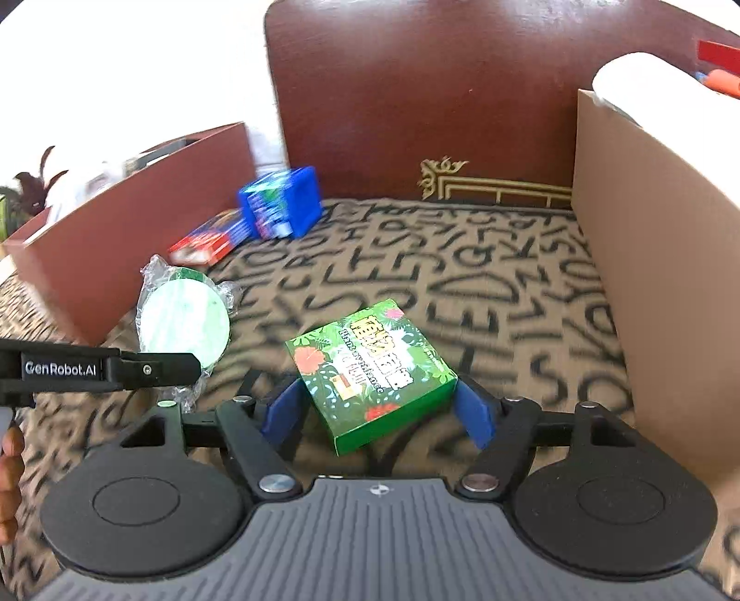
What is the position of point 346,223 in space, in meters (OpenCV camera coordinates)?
(-0.031, -0.069, 0.312)

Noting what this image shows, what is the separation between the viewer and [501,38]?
22.9 centimetres

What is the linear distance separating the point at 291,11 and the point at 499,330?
0.358 metres

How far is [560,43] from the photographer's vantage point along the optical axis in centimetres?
21.3

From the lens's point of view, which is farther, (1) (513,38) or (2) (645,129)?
(1) (513,38)

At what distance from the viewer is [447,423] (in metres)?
0.146

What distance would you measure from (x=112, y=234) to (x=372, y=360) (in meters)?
0.243

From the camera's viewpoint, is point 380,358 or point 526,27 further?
point 526,27

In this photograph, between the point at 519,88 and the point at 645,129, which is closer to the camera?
the point at 645,129

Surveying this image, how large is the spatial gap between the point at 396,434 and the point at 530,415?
0.075 metres

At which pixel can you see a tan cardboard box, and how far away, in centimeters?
(657, 259), 12.4 centimeters

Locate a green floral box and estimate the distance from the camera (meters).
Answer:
[370,370], 0.133 meters

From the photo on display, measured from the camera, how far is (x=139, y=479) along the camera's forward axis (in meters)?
0.047

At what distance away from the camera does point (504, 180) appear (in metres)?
0.314

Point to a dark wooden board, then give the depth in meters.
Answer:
[440,93], 0.281 meters

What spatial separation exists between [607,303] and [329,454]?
0.193 m

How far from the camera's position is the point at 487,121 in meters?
0.284

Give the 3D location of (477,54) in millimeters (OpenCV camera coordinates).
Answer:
(88, -220, 246)

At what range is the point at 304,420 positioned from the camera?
0.157 meters

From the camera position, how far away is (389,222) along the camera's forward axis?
0.305 m
